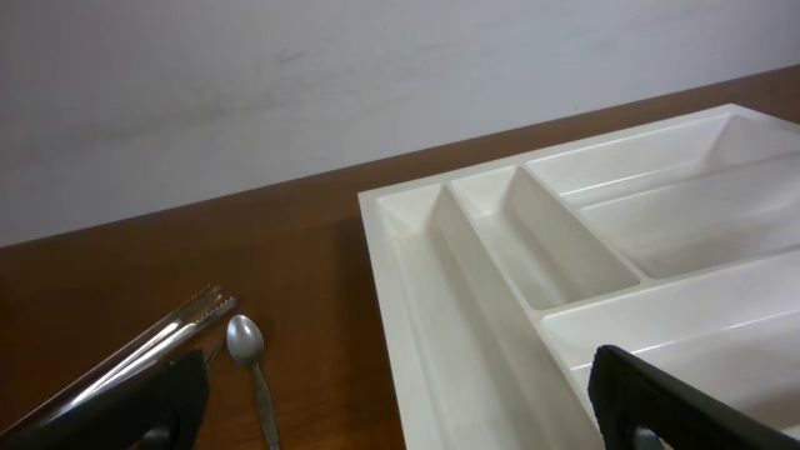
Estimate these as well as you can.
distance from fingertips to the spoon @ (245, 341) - 10.4 inches
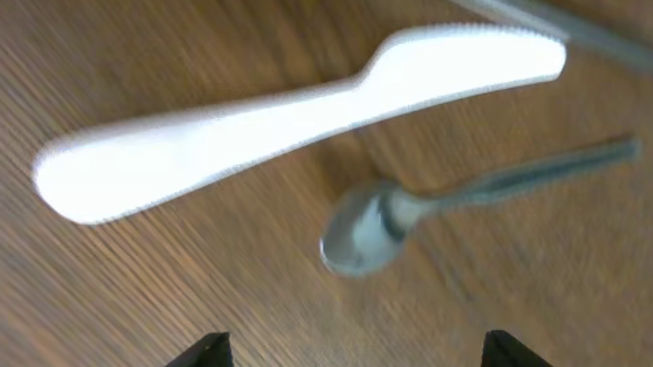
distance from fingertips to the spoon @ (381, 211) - 2.6 inches
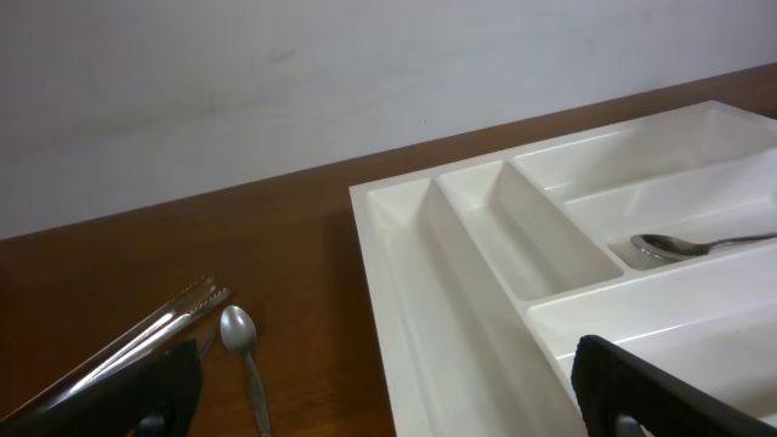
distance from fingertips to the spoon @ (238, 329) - 10.4 inches
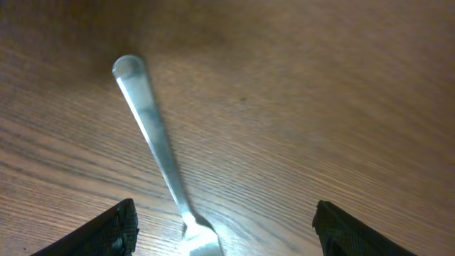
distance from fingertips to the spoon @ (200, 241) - 3.8 inches
